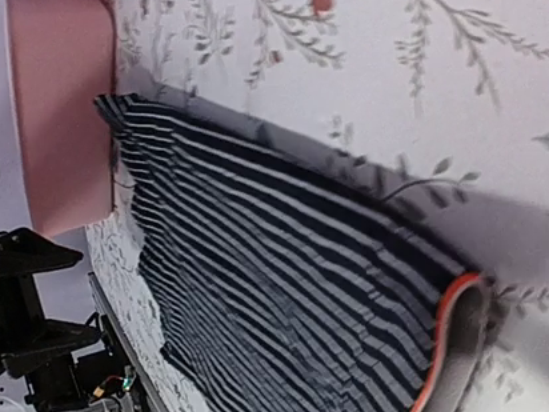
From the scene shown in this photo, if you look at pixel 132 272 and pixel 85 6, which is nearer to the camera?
pixel 85 6

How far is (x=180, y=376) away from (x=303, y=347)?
0.23 m

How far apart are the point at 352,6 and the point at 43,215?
0.36 metres

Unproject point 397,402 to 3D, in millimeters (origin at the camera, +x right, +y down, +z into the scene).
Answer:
(33, 52, 110)

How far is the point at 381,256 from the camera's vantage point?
0.371 feet

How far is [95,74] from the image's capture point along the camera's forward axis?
1.081ft

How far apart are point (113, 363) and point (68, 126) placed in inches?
15.00

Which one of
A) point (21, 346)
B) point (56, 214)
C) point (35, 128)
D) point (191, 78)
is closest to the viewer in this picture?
point (191, 78)

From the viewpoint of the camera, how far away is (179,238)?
0.817 feet

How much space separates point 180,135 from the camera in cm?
20.7

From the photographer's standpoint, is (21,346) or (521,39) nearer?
(521,39)

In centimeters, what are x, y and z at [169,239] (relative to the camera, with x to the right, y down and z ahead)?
(-6.2, 2.0, 26.5)

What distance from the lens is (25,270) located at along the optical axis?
0.28m

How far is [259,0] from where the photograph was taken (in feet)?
0.50

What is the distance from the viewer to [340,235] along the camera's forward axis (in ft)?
0.42

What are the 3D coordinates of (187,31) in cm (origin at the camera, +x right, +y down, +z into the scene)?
(-4.2, -8.5, 20.7)

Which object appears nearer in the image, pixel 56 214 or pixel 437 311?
pixel 437 311

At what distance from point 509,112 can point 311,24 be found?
0.07 m

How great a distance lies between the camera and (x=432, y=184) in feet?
0.35

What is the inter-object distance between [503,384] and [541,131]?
6.0 centimetres

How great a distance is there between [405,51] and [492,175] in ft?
0.12

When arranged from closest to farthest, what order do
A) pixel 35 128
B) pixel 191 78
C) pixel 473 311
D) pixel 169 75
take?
pixel 473 311 < pixel 191 78 < pixel 169 75 < pixel 35 128

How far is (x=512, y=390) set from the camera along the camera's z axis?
0.303ft
